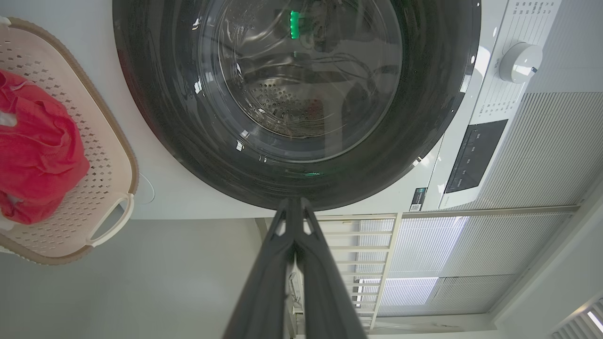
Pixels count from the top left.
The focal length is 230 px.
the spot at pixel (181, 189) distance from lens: 463 millimetres
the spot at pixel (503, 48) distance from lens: 311 millimetres
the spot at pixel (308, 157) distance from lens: 451 millimetres
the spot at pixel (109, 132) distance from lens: 391 millimetres
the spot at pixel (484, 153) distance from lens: 421 millimetres
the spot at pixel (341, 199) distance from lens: 441 millimetres
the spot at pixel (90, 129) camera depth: 381 millimetres
